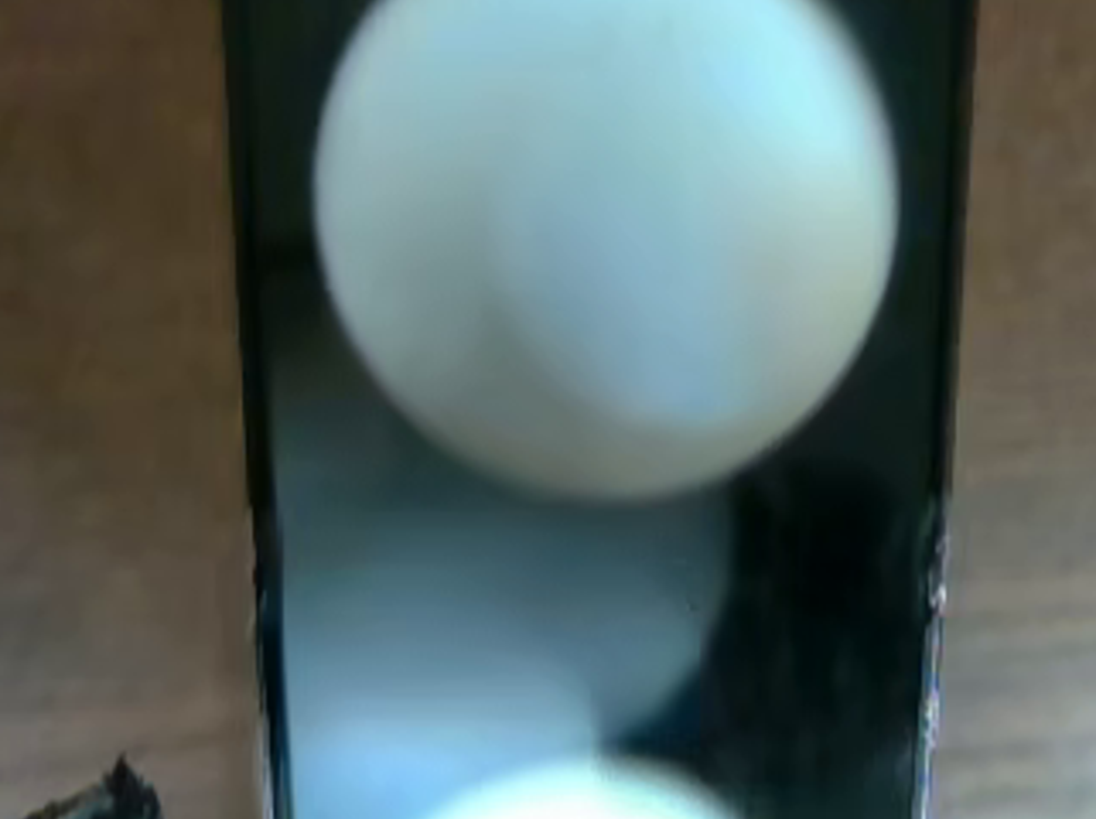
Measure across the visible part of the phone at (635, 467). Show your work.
True span ≈ 7.5 cm
Endpoints: (254, 467), (947, 467)
Span in pixels = 947 - 254 = 693 px
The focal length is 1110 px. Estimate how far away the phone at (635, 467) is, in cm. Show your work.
Depth = focal length * true span / span in pixels = 1110 * 7.5 / 693 = 12.0 cm
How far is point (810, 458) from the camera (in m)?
0.122
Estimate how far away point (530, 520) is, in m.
0.118
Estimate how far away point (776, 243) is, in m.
0.117
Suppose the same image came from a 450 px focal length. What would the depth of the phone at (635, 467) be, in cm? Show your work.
Depth = focal length * true span / span in pixels = 450 * 7.5 / 693 = 4.9 cm
